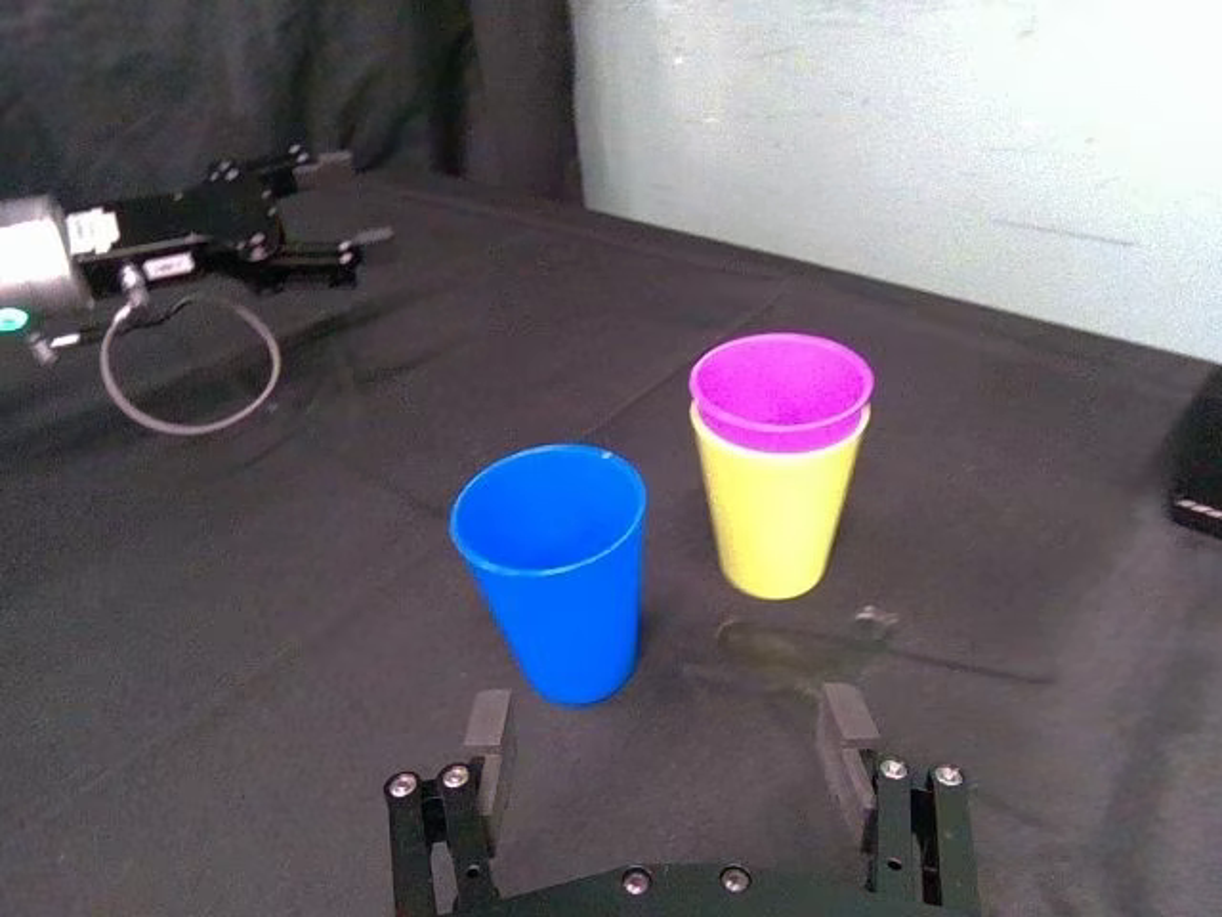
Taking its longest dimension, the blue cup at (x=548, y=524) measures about 9.0 centimetres.
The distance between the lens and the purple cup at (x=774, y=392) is 30.4 centimetres.
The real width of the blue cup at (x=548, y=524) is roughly 5.6 centimetres.
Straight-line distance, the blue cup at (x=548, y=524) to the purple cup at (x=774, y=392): 10.5 centimetres.
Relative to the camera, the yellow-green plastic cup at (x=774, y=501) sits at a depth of 26.9 centimetres.
